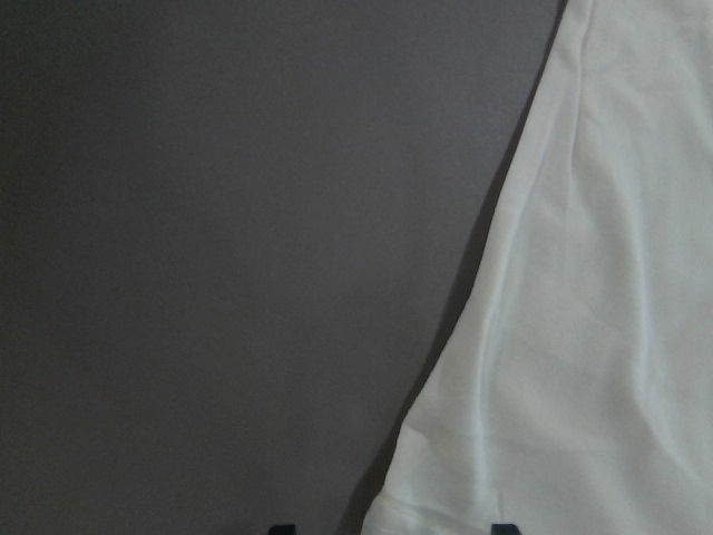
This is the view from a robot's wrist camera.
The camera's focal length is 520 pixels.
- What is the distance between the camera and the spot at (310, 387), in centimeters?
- I'd say 16.6 centimeters.
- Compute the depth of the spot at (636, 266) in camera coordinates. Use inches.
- About 7.4 inches.
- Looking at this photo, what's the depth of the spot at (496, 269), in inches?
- Roughly 7.0 inches from the viewpoint.
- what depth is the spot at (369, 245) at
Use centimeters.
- Around 17.0 centimeters.
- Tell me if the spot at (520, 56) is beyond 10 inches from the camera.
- Nope.
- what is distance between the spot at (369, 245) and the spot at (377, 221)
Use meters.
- Estimated: 0.009 meters.
